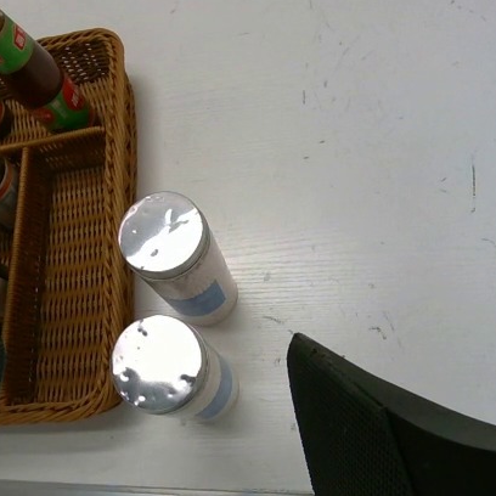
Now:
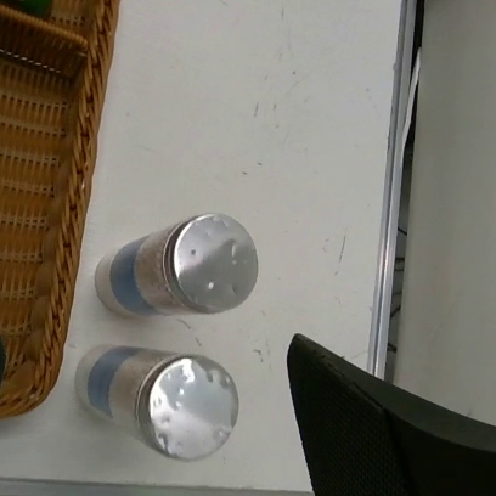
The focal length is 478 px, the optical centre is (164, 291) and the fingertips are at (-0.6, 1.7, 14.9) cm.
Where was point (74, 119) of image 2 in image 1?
[110, 185]
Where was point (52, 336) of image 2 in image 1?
[108, 348]
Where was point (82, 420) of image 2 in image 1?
[184, 429]
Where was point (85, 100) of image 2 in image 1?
[108, 167]
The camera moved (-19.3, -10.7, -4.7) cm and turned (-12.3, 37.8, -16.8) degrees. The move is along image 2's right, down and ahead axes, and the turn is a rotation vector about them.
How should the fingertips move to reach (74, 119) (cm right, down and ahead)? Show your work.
Same point in image 1: (110, 185)
Lens distortion: small
With the camera's turn undone = (110, 185) rotated by (12.3, -37.8, 16.8) degrees = (-246, -75)
Disparity in x = -246 - 74 = -320 px
Pixels from centre = -246 - 164 = -410 px
Depth = (focal length * move right - pixels from centre * move ahead) / disparity = (478 * (-19.3) - (-410) * (-4.7)) / (-320) = (-9225.4 - 1927) / (-320) = -11152.4 / (-320) = 34.9 cm
Right of the camera = (x - centre x) * depth / focal length = (74 - 164) * 34.9 / 478 = -6.6 cm
Down from the camera = (y - centre y) * depth / focal length = (119 - 291) * 34.9 / 478 = -12.6 cm
From the fingertips = (right, down, depth) - fingertips = (-6.6, -12.6, 34.9) - (-0.6, 1.7, 14.9) = (-6.0, -14.3, 20.0) cm
Would the fingertips close on that exact spot? no
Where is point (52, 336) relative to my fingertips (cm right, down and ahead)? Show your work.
Same point in image 1: (108, 348)
Lens distortion: small
With the camera's turn undone = (108, 348) rotated by (12.3, -37.8, 16.8) degrees = (-306, 157)
Disparity in x = -306 - 52 = -358 px
Pixels from centre = -306 - 164 = -470 px
Depth = (focal length * move right - pixels from centre * move ahead) / disparity = (478 * (-19.3) - (-470) * (-4.7)) / (-358) = (-9225.4 - 2209) / (-358) = -11434.4 / (-358) = 31.9 cm
Right of the camera = (x - centre x) * depth / focal length = (52 - 164) * 31.9 / 478 = -7.5 cm
Down from the camera = (y - centre y) * depth / focal length = (336 - 291) * 31.9 / 478 = 3.0 cm
From the fingertips = (right, down, depth) - fingertips = (-7.5, 3.0, 31.9) - (-0.6, 1.7, 14.9) = (-6.9, 1.3, 17.0) cm
Would the fingertips close on that exact spot? no
